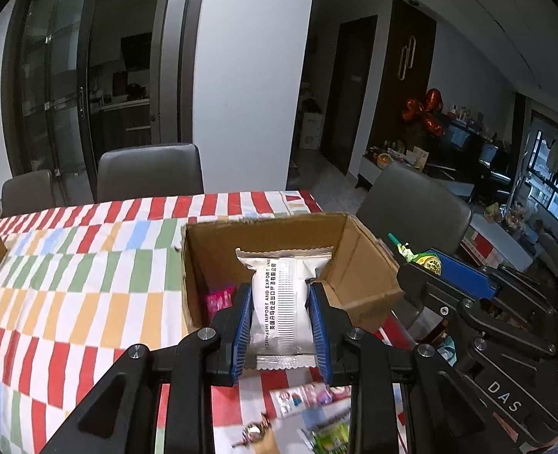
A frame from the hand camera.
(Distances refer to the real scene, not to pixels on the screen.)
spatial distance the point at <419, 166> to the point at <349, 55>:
1.732 m
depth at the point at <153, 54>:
1.030 m
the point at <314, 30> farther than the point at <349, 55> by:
0.430 m
